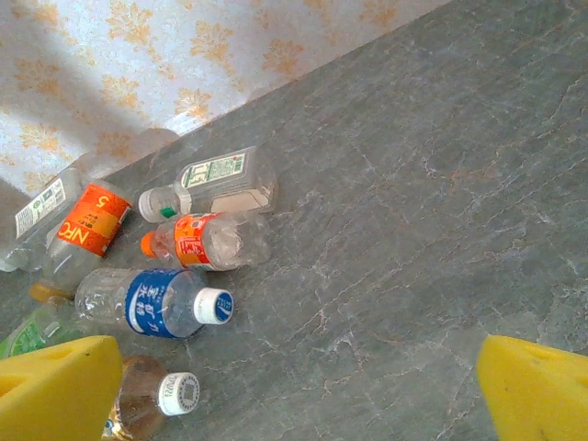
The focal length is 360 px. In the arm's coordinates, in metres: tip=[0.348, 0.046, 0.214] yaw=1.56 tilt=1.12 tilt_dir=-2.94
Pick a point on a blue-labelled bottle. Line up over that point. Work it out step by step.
Blue-labelled bottle: at (168, 303)
Where the gripper would land: (416, 424)
Gap right in the image ≈ -0.180 m
Gap up in the image ≈ 0.091 m
Image right, in the arm's axes = (cos(yaw), sin(yaw)) = (cos(1.56), sin(1.56)) = (0.011, 1.000)
Image up, in the arm's axes = (-sin(yaw), cos(yaw)) = (-1.000, 0.011)
Move = gap right × image right + gap up × image up = -0.180 × (0.011, 1.000) + 0.091 × (-1.000, 0.011) = (-0.093, -0.179) m
Target = tip + move = (0.348, 0.046) + (-0.093, -0.179) = (0.255, -0.133) m
Length of the move = √((-0.093)² + (-0.179)²) = 0.202 m
Already lined up (within 0.02 m)? 0.202 ≥ 0.02, so no
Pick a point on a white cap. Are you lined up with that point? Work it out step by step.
White cap: at (178, 395)
Where the gripper would land: (416, 424)
Gap right in the image ≈ -0.165 m
Gap up in the image ≈ 0.021 m
Image right, in the arm's axes = (cos(yaw), sin(yaw)) = (cos(1.56), sin(1.56)) = (0.011, 1.000)
Image up, in the arm's axes = (-sin(yaw), cos(yaw)) = (-1.000, 0.011)
Move = gap right × image right + gap up × image up = -0.165 × (0.011, 1.000) + 0.021 × (-1.000, 0.011) = (-0.023, -0.165) m
Target = tip + move = (0.348, 0.046) + (-0.023, -0.165) = (0.325, -0.119) m
Length of the move = √((-0.023)² + (-0.165)²) = 0.167 m
Lined up (within 0.02 m)? 0.167 ≥ 0.02, so no
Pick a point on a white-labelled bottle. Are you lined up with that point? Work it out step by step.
White-labelled bottle: at (237, 181)
Where the gripper would land: (416, 424)
Gap right in the image ≈ -0.124 m
Gap up in the image ≈ 0.210 m
Image right, in the arm's axes = (cos(yaw), sin(yaw)) = (cos(1.56), sin(1.56)) = (0.011, 1.000)
Image up, in the arm's axes = (-sin(yaw), cos(yaw)) = (-1.000, 0.011)
Move = gap right × image right + gap up × image up = -0.124 × (0.011, 1.000) + 0.210 × (-1.000, 0.011) = (-0.211, -0.122) m
Target = tip + move = (0.348, 0.046) + (-0.211, -0.122) = (0.137, -0.076) m
Length of the move = √((-0.211)² + (-0.122)²) = 0.244 m
Lined up (within 0.02 m)? 0.244 ≥ 0.02, so no
